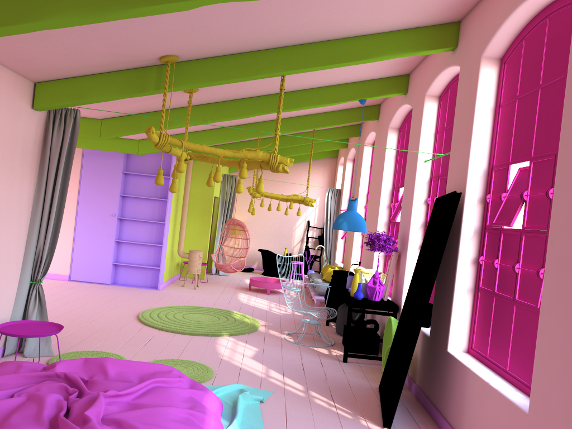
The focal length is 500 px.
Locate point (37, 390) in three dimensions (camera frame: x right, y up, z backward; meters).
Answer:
(-1.76, -1.20, -3.51)

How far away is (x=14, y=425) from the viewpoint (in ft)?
9.56

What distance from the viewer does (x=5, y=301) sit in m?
5.20

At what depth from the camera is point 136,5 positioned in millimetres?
3321

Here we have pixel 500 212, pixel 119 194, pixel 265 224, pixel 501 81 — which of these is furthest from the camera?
pixel 265 224

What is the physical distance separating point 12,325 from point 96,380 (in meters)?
1.75

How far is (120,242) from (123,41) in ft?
21.4

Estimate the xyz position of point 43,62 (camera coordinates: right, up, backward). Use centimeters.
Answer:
(-232, 151, -475)

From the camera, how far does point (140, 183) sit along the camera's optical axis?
10371mm

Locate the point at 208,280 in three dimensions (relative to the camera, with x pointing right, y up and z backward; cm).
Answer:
(-194, -150, -1242)

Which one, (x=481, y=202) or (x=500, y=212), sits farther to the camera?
(x=481, y=202)

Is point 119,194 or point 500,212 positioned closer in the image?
point 500,212

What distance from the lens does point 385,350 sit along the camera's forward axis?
247 inches

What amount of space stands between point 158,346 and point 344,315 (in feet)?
9.96

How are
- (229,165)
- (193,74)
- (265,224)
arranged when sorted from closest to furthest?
(193,74), (229,165), (265,224)

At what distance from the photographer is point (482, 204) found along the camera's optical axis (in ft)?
15.5

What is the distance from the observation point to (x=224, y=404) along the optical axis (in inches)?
182

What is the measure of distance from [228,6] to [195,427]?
330 cm

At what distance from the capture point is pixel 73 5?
332 cm

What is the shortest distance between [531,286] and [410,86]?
4284mm

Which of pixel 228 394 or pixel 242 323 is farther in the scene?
pixel 242 323

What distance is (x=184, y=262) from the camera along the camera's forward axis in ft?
39.2

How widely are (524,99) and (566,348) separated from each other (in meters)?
2.24
